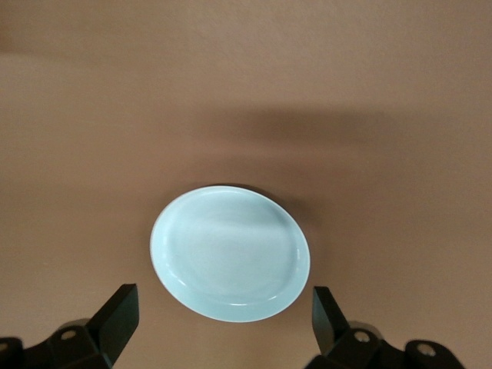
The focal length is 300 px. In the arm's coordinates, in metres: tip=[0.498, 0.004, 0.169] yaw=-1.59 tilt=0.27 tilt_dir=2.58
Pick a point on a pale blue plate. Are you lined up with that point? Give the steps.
Pale blue plate: pixel (229, 253)
Going straight down, the gripper lands at: (259, 185)
Error right in the image ≈ -0.035 m
Error up in the image ≈ -0.087 m
Image right, in the arm's axes = (cos(yaw), sin(yaw)) = (cos(-1.59), sin(-1.59)) = (-0.019, -1.000)
Image up, in the arm's axes = (-sin(yaw), cos(yaw)) = (1.000, -0.019)
Move = error right * image right + error up * image up = -0.035 * (-0.019, -1.000) + (-0.087) * (1.000, -0.019) = (-0.086, 0.037) m
Target = tip + move = (0.498, 0.004) + (-0.086, 0.037) = (0.412, 0.041) m
Distance to move = sqrt((-0.086)^2 + 0.037^2) = 0.094 m
Lined up (within 0.02 m)? 0.094 >= 0.02, so no
